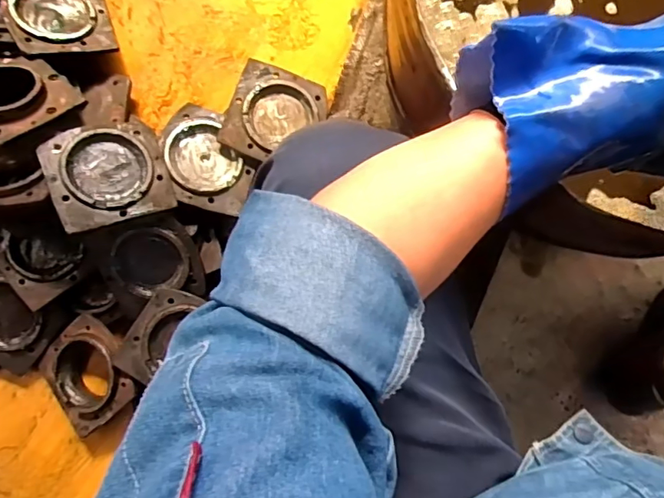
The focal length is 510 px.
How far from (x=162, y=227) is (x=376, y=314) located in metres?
0.641

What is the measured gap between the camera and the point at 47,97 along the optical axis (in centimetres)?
80.6

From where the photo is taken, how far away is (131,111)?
0.916 metres

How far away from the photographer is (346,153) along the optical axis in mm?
336

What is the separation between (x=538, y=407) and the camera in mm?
819

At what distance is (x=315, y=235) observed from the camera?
25.3 centimetres

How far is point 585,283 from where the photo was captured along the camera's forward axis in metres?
0.816

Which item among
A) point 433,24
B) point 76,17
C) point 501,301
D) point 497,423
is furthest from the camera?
point 76,17

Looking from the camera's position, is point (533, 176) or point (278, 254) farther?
point (533, 176)

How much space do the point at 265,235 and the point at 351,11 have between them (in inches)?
29.44

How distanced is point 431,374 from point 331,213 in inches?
6.01

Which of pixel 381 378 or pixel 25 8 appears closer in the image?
pixel 381 378

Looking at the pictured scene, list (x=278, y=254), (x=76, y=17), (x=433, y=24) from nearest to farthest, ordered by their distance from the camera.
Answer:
(x=278, y=254) → (x=433, y=24) → (x=76, y=17)

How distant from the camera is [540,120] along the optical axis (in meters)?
0.283

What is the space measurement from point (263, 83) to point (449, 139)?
63.9 centimetres

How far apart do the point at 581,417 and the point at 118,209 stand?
67.7 cm

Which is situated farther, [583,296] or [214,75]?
[214,75]

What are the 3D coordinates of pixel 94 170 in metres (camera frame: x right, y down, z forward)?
(-0.370, -0.122, 0.802)

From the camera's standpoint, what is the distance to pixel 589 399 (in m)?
0.819

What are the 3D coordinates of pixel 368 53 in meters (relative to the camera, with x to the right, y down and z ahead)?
(0.062, -0.328, 0.860)

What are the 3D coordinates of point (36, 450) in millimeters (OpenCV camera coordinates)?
(-633, 433, 1108)

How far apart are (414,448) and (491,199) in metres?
0.178

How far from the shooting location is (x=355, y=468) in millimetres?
190
